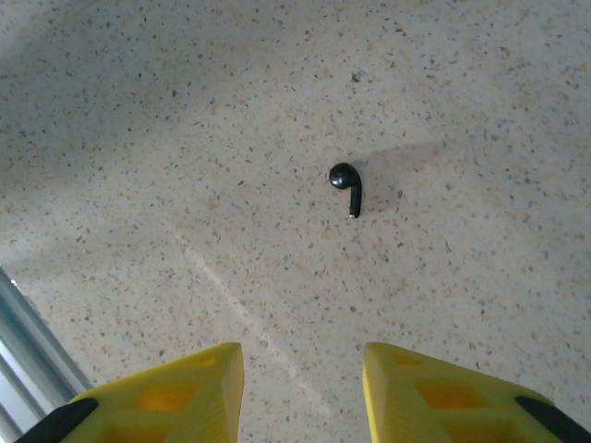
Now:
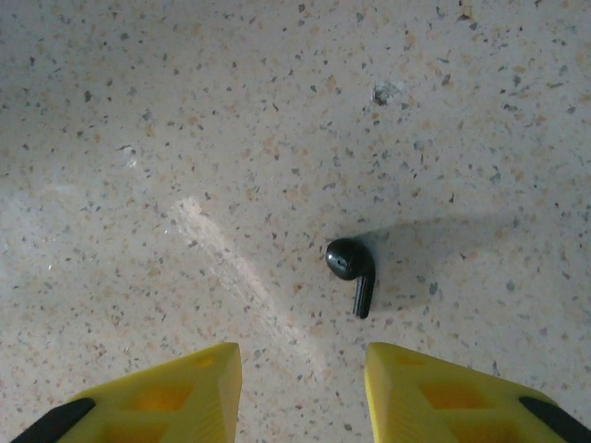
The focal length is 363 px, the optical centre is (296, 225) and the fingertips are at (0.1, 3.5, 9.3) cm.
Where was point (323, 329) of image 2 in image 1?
[330, 233]
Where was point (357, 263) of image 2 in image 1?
[349, 176]
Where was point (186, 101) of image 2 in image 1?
[238, 91]
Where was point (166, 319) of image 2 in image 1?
[220, 241]
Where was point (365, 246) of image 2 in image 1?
[354, 167]
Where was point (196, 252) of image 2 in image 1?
[243, 188]
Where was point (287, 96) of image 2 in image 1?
[300, 82]
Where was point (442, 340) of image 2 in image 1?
[410, 230]
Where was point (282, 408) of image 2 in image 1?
[304, 300]
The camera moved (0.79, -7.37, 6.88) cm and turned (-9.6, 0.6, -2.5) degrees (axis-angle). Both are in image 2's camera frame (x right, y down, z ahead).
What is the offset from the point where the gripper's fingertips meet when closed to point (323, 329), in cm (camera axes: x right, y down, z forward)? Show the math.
Same point in image 1: (330, 233)
Lens distortion: small
With the camera's turn undone = (330, 233) rotated by (9.6, -0.6, 2.5) degrees = (327, 173)
Disparity in y = 173 - 329 = -156 px
Pixels from centre = 173 - 225 = -52 px
Depth = (focal length * move down - pixels from centre * move ahead) / disparity = (363 * (-7.37) - (-52) * 6.88) / (-156) = (-2675.31 - (-357.76)) / (-156) = -2317.55 / (-156) = 14.9 cm
Right of the camera = (x - centre x) * depth / focal length = (323 - 296) * 14.9 / 363 = 1.1 cm
Down from the camera = (y - centre y) * depth / focal length = (329 - 225) * 14.9 / 363 = 4.3 cm
Offset = (right, down, depth) - fingertips = (1.1, 4.3, 14.9) - (0.1, 3.5, 9.3) = (1.0, 0.8, 5.6) cm
Between the fingers? no
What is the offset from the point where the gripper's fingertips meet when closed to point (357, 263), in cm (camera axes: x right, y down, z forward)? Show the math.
Same point in image 1: (349, 176)
Lens distortion: small
With the camera's turn undone = (349, 176) rotated by (9.6, -0.6, 2.5) degrees = (351, 115)
Disparity in y = 115 - 263 = -148 px
Pixels from centre = 115 - 225 = -110 px
Depth = (focal length * move down - pixels from centre * move ahead) / disparity = (363 * (-7.37) - (-110) * 6.88) / (-148) = (-2675.31 - (-756.8)) / (-148) = -1918.51 / (-148) = 13.0 cm
Right of the camera = (x - centre x) * depth / focal length = (357 - 296) * 13.0 / 363 = 2.2 cm
Down from the camera = (y - centre y) * depth / focal length = (263 - 225) * 13.0 / 363 = 1.4 cm
Offset = (right, down, depth) - fingertips = (2.2, 1.4, 13.0) - (0.1, 3.5, 9.3) = (2.1, -2.1, 3.7) cm
Between the fingers? no
